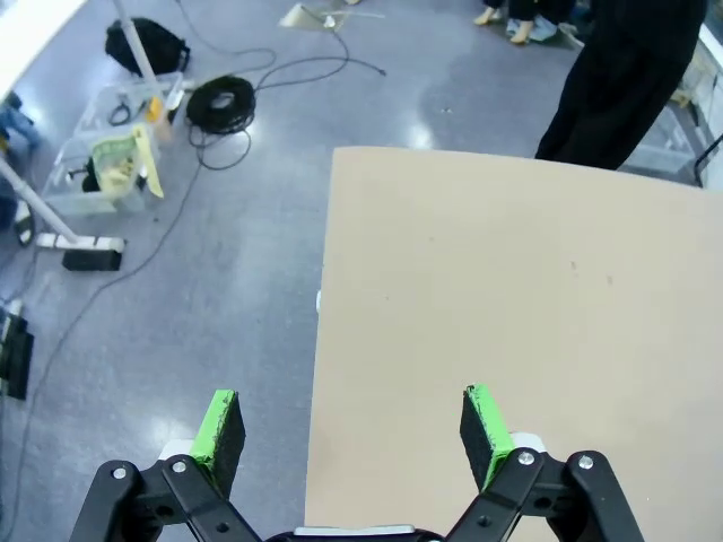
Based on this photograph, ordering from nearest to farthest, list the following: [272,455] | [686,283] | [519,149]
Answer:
[686,283], [272,455], [519,149]

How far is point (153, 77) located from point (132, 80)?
0.740 ft

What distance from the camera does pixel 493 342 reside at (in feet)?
1.477

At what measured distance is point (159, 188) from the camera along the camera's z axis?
5.106 ft

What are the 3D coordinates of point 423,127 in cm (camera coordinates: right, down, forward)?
(30.9, -67.0, 169.6)

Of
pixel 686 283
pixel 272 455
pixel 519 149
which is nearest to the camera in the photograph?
pixel 686 283

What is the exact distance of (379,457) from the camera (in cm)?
39.4

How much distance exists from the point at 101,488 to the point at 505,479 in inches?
3.84

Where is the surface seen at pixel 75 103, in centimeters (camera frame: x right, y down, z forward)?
(-165.0, -105.0, 188.2)

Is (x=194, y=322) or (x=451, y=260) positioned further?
(x=194, y=322)

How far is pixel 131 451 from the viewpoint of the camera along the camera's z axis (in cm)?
118.9

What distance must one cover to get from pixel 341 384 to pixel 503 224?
0.293 meters

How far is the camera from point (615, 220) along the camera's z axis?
20.28 inches

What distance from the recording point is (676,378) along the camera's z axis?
419 millimetres

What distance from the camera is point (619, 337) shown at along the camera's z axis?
448mm

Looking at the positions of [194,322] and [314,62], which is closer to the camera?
[194,322]

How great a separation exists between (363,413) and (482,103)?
1.785 meters

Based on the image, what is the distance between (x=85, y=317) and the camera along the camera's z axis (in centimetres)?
138.5

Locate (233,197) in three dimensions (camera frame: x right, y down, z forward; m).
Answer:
(-0.478, -0.332, 1.576)

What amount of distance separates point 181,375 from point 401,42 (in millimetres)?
1960

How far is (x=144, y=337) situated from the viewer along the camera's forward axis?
4.439 ft

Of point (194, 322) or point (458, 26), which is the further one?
point (458, 26)

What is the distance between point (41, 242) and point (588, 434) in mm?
2082
